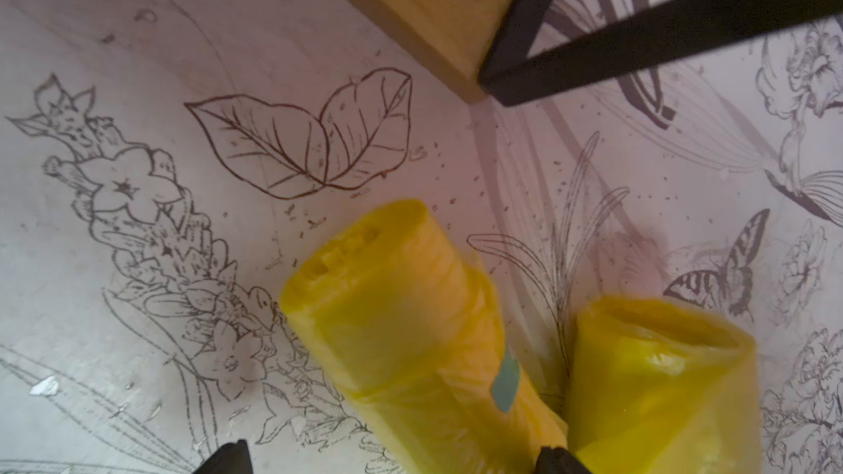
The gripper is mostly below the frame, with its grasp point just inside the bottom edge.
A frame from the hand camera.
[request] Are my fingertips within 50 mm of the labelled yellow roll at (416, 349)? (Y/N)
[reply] Y.
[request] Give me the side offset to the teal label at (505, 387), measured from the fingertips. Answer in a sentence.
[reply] Laterally, the teal label at (505, 387) lies away from the gripper tips by 28 mm right.
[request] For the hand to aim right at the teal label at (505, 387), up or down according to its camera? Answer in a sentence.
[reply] As shown by the wrist cam, the gripper reaches the teal label at (505, 387) in aim by moving up.
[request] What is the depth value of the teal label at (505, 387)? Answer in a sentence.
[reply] The depth of the teal label at (505, 387) is 91 mm.
